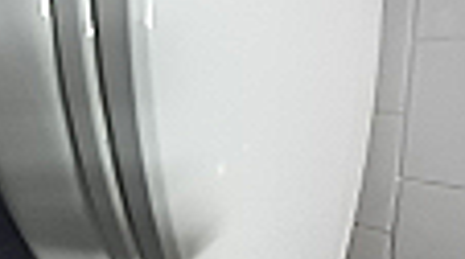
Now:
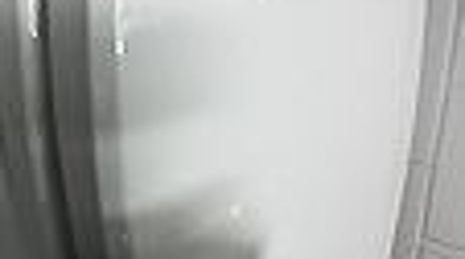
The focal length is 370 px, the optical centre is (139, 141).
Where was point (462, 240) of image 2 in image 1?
[436, 178]
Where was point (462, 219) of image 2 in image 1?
[435, 159]
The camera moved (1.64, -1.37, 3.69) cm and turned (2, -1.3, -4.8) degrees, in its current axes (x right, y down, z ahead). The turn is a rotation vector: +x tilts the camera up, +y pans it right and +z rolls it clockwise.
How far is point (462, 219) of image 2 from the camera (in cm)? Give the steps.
Match in image 1: (435, 159)
Lens distortion: small
With the camera's turn undone = (435, 159) rotated by (-2, 1.3, 4.8) degrees = (447, 198)
Disparity in y = 198 − 219 = -21 px
Pixels from centre = 198 − 141 = 57 px
Depth = (focal length × move down − pixels from centre × move ahead) / disparity = (370 × (-1.37) − 57 × 3.69) / (-21) = (-506.9 − 210.33) / (-21) = -717.23 / (-21) = 34.2 cm
